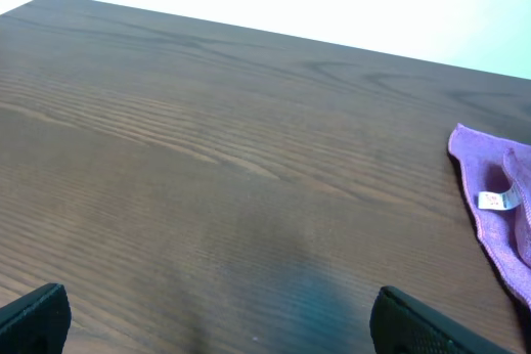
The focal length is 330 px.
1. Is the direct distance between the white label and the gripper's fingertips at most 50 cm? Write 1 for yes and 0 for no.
1
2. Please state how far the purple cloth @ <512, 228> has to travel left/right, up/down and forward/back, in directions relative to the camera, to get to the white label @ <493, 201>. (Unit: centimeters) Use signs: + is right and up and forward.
[-0.8, 2.4, 1.0]
